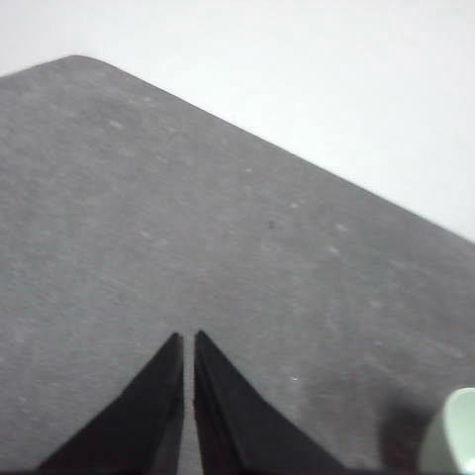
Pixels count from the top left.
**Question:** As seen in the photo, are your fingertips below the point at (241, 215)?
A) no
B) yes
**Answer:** B

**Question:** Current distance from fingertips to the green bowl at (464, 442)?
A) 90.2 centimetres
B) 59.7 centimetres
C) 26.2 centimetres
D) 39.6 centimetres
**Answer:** C

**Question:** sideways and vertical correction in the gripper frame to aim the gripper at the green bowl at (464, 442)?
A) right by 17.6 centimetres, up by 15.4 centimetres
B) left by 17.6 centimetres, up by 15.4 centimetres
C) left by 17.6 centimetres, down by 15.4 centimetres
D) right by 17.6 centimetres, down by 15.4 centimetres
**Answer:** D

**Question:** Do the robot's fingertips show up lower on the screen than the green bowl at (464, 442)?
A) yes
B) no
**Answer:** B

